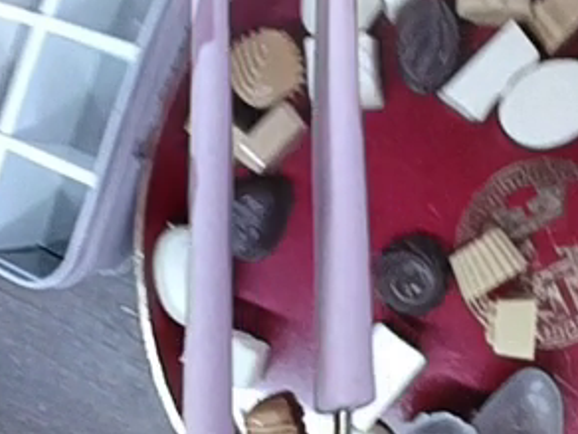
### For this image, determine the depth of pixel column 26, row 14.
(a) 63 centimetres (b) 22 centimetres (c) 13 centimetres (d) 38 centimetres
(b)

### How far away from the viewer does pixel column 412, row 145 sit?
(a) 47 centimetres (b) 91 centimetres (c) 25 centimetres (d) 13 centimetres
(c)

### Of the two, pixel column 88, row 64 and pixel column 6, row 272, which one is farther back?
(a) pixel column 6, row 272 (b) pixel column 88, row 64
(b)

